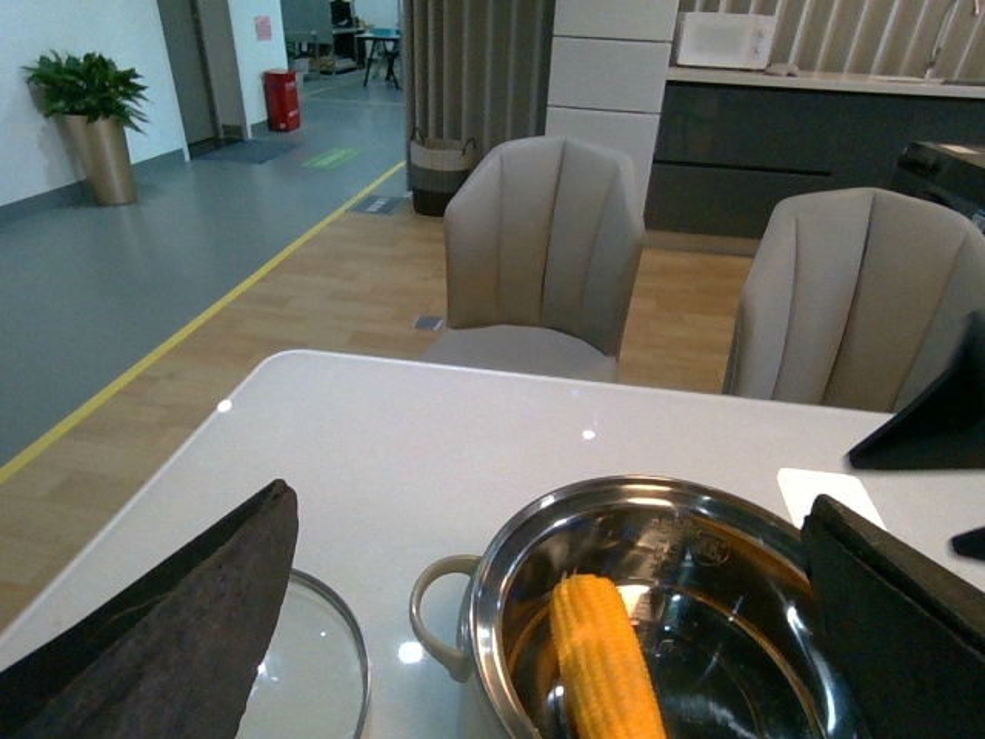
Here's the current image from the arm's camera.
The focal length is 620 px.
Euclidean distance to the corn located at [601, 655] from fingertips	28cm.
